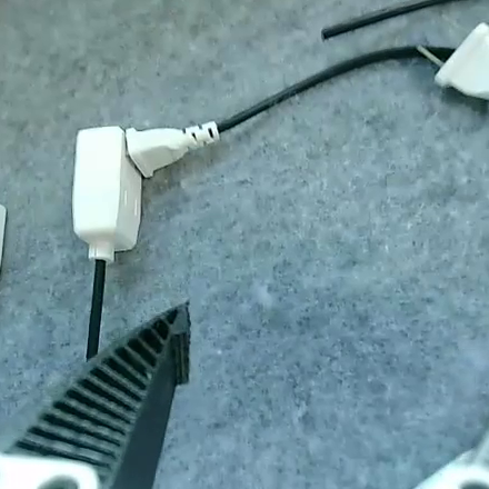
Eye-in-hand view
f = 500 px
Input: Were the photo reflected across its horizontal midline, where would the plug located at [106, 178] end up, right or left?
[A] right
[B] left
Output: B
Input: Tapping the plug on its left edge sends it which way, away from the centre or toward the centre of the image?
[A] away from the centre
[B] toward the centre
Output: B
